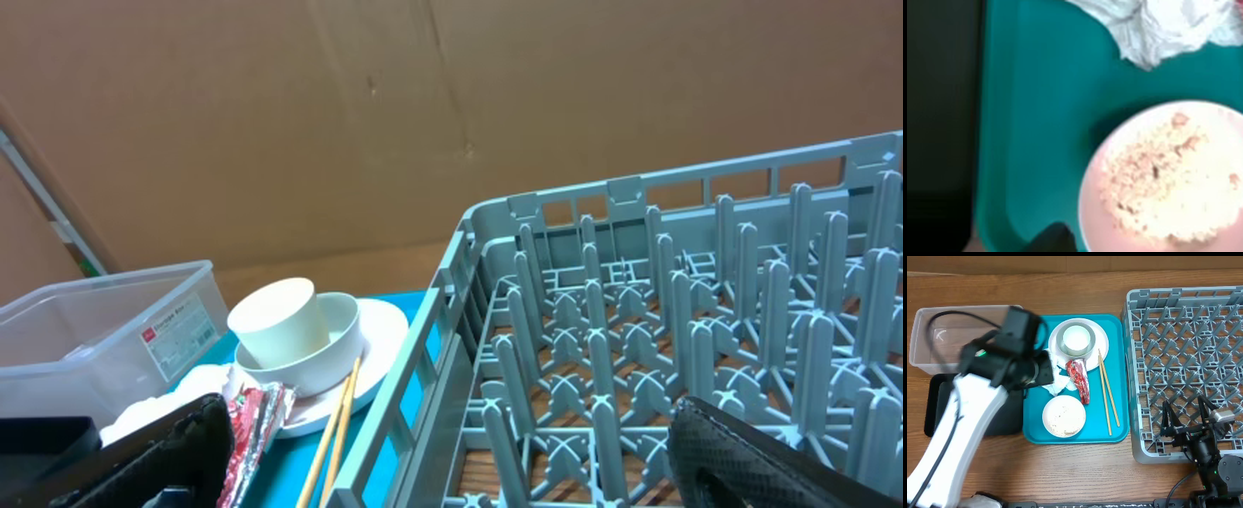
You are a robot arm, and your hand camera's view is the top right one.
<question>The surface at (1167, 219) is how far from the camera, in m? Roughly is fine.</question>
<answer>0.31 metres</answer>
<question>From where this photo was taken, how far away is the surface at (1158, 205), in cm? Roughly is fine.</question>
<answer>30 centimetres</answer>
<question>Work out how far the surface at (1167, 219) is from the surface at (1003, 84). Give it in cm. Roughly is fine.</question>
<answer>13 centimetres</answer>
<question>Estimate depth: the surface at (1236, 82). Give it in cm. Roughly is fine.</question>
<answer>30 centimetres</answer>
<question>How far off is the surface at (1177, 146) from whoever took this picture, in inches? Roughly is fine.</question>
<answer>12 inches</answer>
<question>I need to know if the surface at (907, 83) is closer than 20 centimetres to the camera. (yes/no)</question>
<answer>no</answer>
